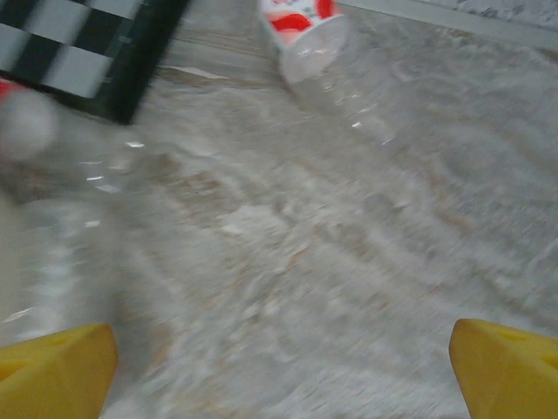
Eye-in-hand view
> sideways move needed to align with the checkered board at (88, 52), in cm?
left: 16.2 cm
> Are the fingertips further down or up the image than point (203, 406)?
up
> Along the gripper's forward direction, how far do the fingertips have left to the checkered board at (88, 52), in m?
0.245 m
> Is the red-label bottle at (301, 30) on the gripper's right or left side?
right
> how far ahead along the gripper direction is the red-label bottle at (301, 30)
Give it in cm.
22.1 cm
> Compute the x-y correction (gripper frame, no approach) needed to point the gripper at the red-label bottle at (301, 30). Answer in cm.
right: 1.6 cm / up: 8.6 cm
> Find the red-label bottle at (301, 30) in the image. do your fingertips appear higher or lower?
lower
